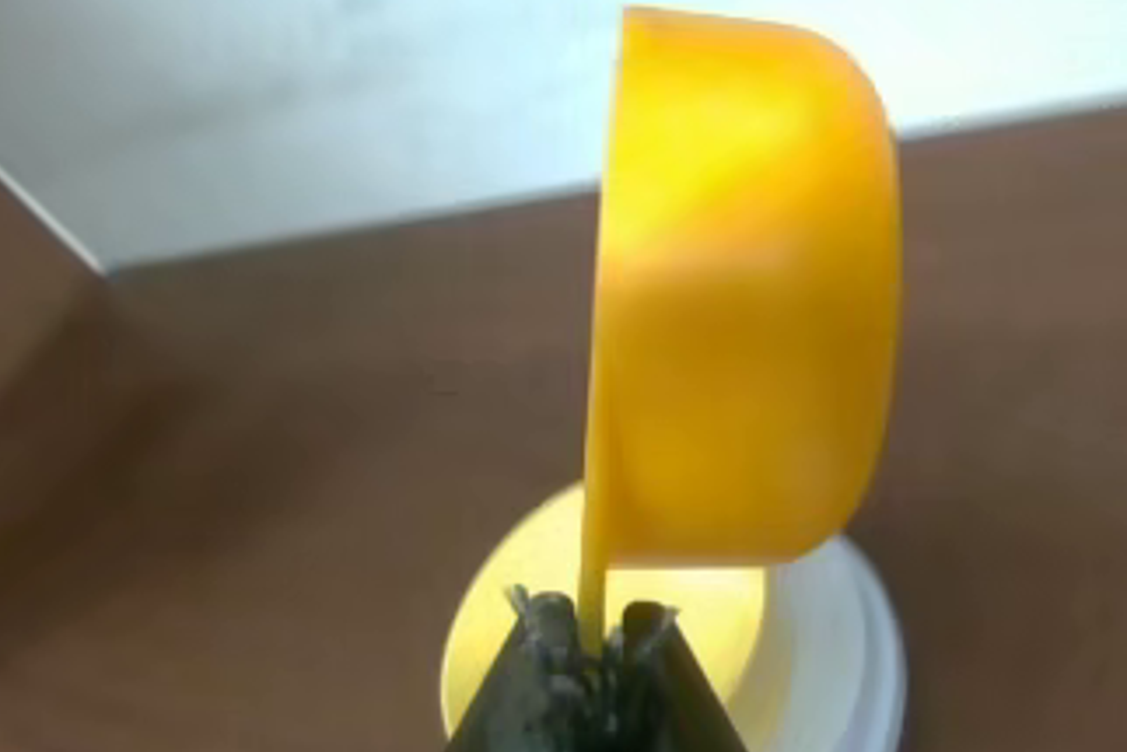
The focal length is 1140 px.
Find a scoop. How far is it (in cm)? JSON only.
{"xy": [743, 281], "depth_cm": 9.3}
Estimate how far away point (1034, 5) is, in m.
0.54
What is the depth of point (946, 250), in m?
0.54
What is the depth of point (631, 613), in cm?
8.8
